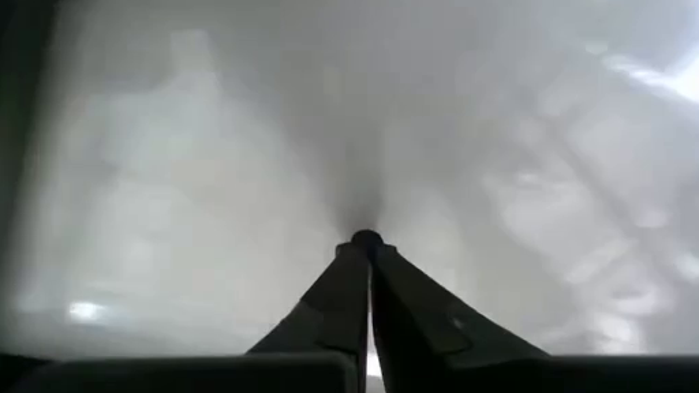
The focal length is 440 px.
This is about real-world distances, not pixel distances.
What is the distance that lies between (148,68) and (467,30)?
6.3cm

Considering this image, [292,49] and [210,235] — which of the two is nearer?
[292,49]

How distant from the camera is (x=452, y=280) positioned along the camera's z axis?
140 millimetres

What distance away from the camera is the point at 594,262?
15.5 centimetres

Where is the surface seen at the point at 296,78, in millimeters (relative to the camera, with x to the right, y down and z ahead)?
(-11, -24, 89)

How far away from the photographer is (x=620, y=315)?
0.581 feet

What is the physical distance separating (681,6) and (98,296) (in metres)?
0.15

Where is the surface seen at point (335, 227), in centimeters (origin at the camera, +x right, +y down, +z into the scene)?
(-0.4, 0.8, 11.8)

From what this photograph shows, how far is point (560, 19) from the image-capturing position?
0.290 ft

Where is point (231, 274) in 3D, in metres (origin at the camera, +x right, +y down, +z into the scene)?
(-0.034, 0.022, 0.125)

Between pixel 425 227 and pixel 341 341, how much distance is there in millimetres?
66

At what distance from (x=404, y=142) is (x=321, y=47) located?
1.19 inches

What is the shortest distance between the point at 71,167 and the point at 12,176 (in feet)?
0.04

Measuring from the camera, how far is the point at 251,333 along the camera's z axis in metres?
0.14

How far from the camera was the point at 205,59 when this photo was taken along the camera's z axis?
0.276ft

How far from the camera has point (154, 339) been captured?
139 millimetres

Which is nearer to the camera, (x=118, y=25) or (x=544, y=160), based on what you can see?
(x=118, y=25)

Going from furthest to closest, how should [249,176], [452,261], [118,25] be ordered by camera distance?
[452,261] > [249,176] > [118,25]

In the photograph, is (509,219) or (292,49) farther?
(509,219)

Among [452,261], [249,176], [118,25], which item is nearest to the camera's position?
[118,25]

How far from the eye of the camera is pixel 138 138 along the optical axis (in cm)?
9.2

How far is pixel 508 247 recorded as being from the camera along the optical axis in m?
0.13
